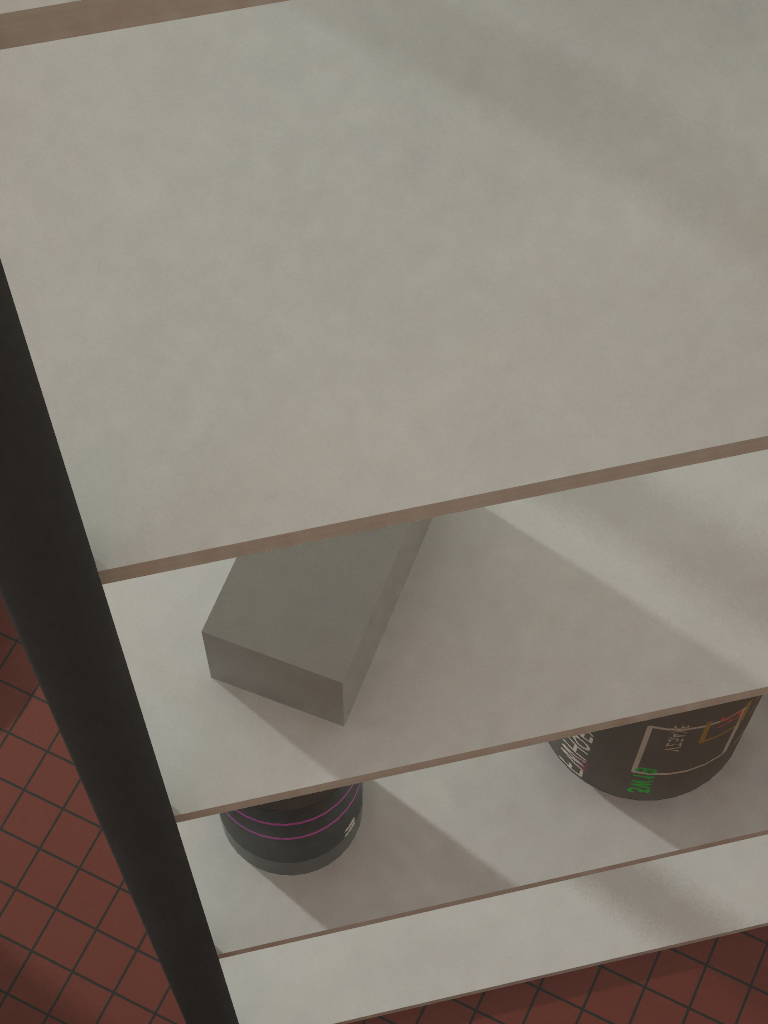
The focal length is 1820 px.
Of the two, pixel (x=653, y=30) and pixel (x=477, y=903), the one nearest the camera is pixel (x=653, y=30).
Of the two, pixel (x=458, y=987) and pixel (x=216, y=719), the one nearest the camera is pixel (x=216, y=719).
Of the two, pixel (x=640, y=860) and pixel (x=295, y=488), the one nearest the camera is pixel (x=295, y=488).
